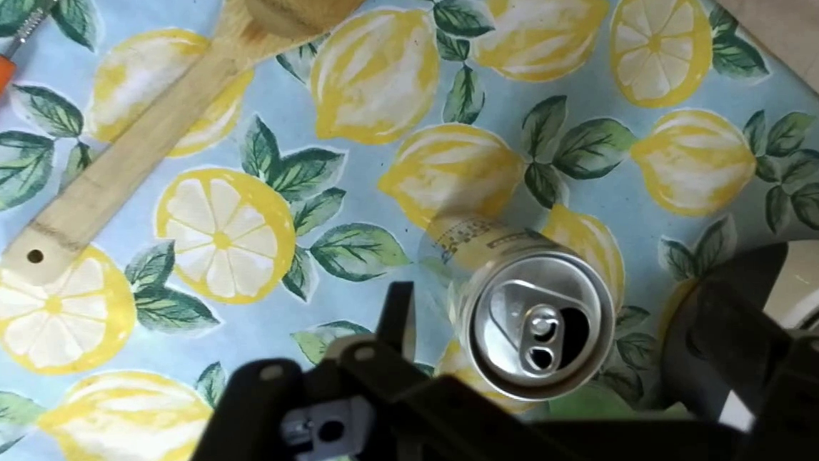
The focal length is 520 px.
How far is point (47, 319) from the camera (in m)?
0.292
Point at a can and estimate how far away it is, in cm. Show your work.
Position in the image: (522, 296)
Opposite edges: (457, 337), (576, 254)
Size in pixels = √((576 − 457)² + (337 − 254)²) = 145 px
Actual size ≈ 5.1 cm
Distance from the camera = focal length × actual size ÷ size in pixels = 520 × 5.1 ÷ 145 = 18.3 cm
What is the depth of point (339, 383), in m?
0.112
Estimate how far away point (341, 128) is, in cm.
30.9
